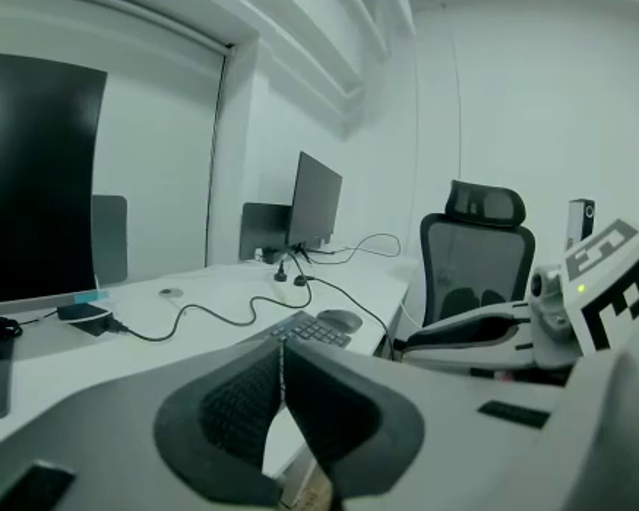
**Question:** Give the depth of the surface at column 291, row 359 relative to the camera.
**Answer:** 10.1 centimeters

**Question:** The surface at column 110, row 159 vs the surface at column 407, row 209, which is nearer the lens?
**Answer:** the surface at column 110, row 159

**Question:** How far would I have to move to get from the mouse located at column 342, row 320 to the surface at column 435, row 227 in a straight line?
**Answer:** 57.4 centimeters

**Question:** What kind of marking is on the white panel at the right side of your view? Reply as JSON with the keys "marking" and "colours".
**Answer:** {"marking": "blocky square pattern, like a fiducial marker", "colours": ["black", "white", "grey"]}

**Question:** Camera-wise, the surface at column 309, row 73 or the mouse located at column 342, row 320, which is closer?
**Answer:** the mouse located at column 342, row 320

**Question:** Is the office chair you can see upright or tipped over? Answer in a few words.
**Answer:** Standing upright

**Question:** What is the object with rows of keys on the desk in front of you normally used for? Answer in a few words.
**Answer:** Typing on a computer

